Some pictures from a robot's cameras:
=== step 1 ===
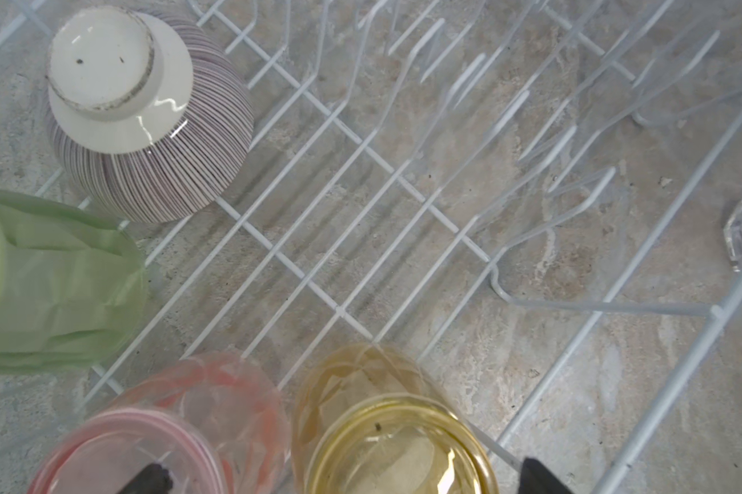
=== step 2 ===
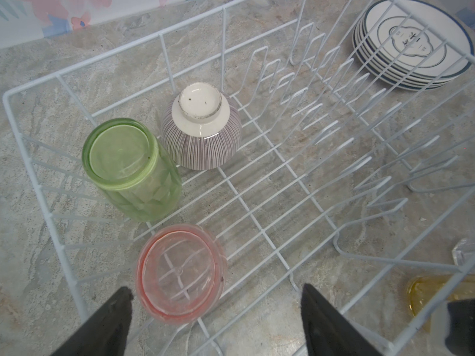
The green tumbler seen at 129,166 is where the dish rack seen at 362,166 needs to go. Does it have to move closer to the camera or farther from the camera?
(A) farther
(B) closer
B
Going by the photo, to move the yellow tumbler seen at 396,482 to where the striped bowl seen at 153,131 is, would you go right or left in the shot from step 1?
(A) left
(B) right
A
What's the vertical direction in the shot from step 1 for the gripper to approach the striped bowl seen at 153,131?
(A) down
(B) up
B
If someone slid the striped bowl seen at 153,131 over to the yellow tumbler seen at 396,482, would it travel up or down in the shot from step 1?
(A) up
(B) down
B
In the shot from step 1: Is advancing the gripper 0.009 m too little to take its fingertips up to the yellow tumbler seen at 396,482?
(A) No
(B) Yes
B
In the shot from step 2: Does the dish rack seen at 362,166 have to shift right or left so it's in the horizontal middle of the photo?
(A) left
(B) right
A
